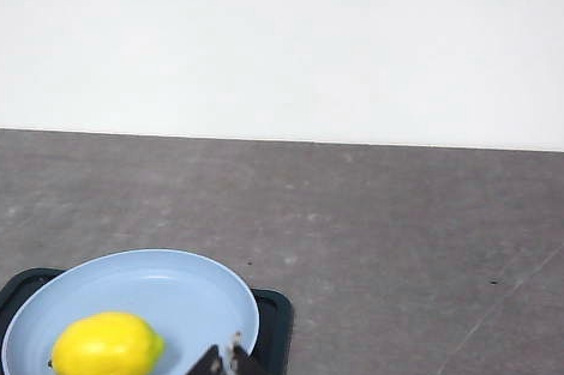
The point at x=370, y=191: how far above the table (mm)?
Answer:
0 mm.
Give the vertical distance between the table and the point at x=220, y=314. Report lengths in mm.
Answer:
16 mm.
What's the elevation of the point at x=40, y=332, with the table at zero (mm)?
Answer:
19 mm.
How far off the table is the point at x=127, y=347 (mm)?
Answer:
55 mm.
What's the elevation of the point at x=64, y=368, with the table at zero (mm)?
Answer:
44 mm.
